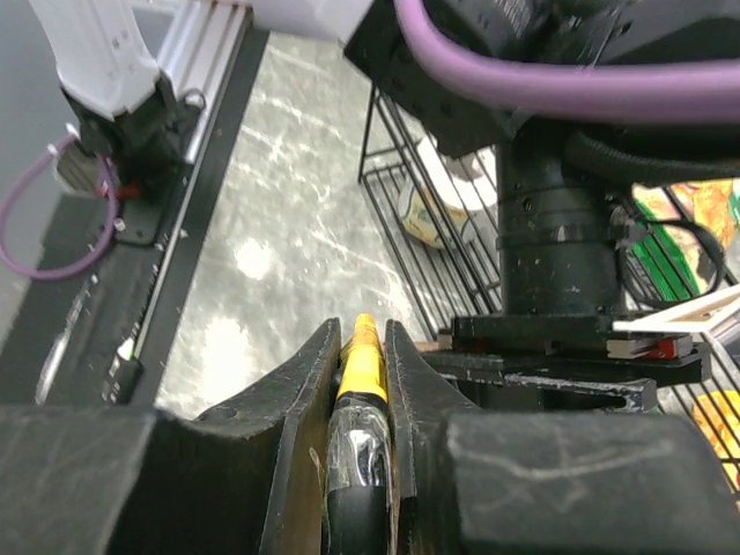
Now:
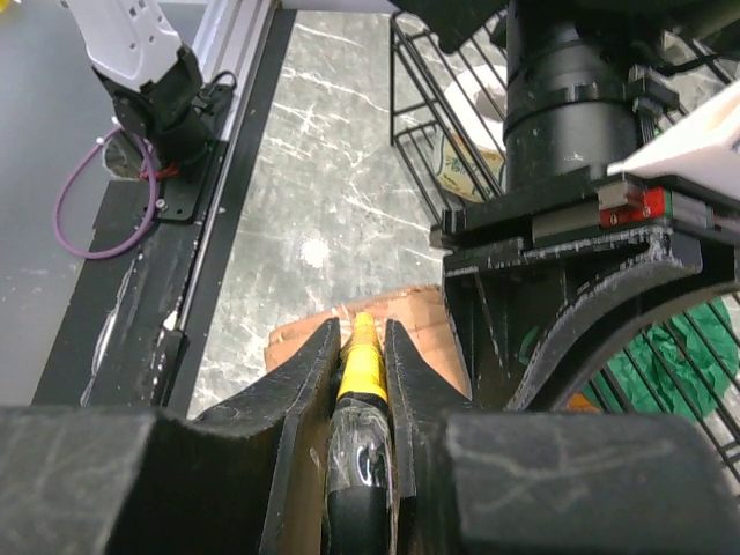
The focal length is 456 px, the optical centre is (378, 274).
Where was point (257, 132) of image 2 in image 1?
[223, 155]
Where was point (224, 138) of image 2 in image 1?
[189, 158]
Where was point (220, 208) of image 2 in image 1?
[181, 232]
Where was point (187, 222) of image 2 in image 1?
[147, 245]
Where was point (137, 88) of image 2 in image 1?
[110, 115]
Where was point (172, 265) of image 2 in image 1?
[130, 290]
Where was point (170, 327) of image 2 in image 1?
[126, 356]
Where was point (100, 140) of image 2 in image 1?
[51, 148]
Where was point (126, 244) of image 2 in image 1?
[79, 265]
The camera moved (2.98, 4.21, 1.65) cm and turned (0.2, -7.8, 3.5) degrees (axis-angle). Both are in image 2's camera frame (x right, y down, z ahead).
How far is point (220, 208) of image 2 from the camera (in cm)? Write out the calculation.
Match in image 1: (181, 232)
Lens distortion: small
Corrected for the turn = (181, 232) rotated by (-0.2, 7.8, -3.5) degrees = (249, 245)
Disparity in y = 245 - 208 = 37 px
Pixels from centre = 245 - 274 = -29 px
Depth = (focal length × move down - pixels from centre × move ahead) / disparity = (456 × 4.21 - (-29) × 1.65) / 37 = (1919.76 - (-47.85)) / 37 = 1967.61 / 37 = 53.2 cm
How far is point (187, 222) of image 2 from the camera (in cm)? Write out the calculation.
Match in image 1: (147, 245)
Lens distortion: small
Corrected for the turn = (147, 245) rotated by (-0.2, 7.8, -3.5) degrees = (219, 260)
Disparity in y = 260 - 222 = 38 px
Pixels from centre = 260 - 274 = -14 px
Depth = (focal length × move down - pixels from centre × move ahead) / disparity = (456 × 4.21 - (-14) × 1.65) / 38 = (1919.76 - (-23.1)) / 38 = 1942.86 / 38 = 51.1 cm
